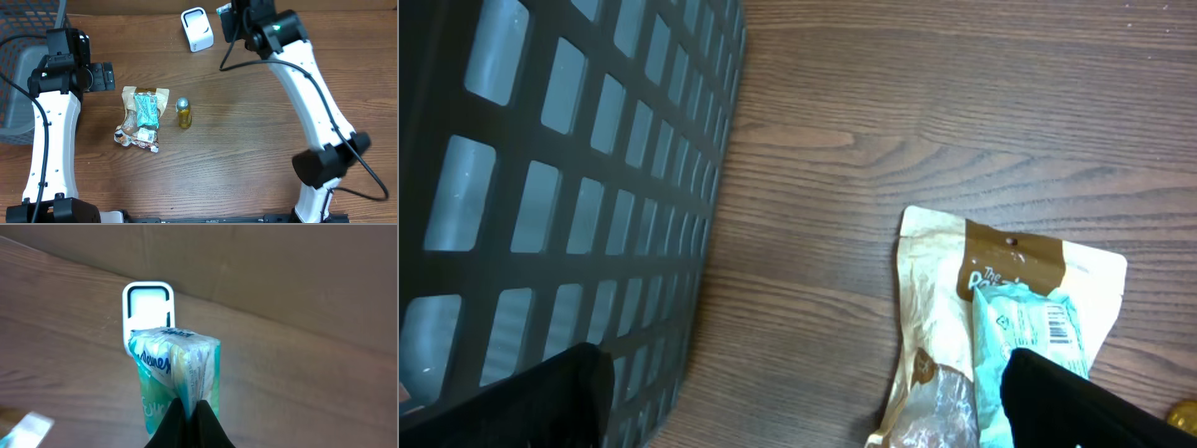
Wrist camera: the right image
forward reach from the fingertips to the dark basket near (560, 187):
0.041 m
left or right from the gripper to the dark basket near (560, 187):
Left
